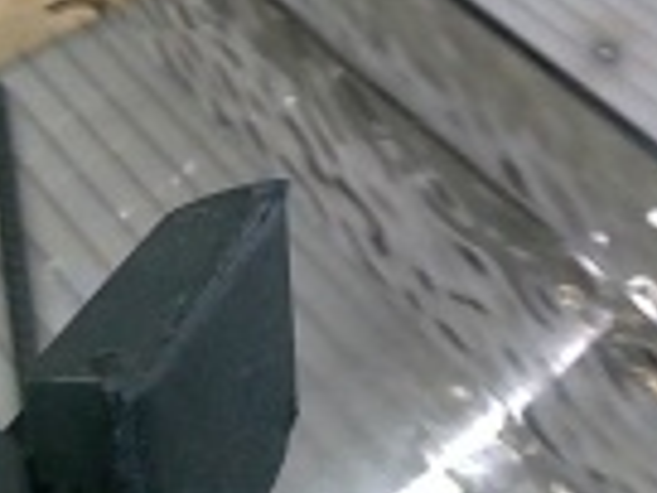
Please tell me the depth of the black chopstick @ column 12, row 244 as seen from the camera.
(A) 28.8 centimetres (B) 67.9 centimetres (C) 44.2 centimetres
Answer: A
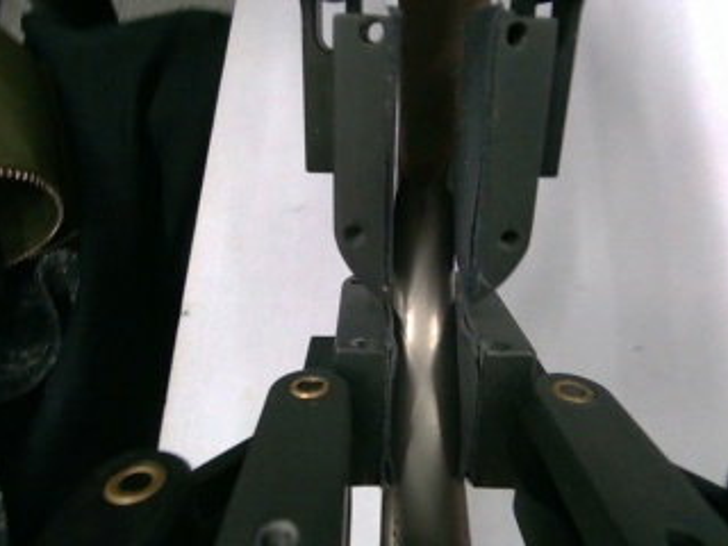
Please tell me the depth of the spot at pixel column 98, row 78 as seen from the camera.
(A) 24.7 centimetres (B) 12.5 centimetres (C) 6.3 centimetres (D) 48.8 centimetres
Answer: A
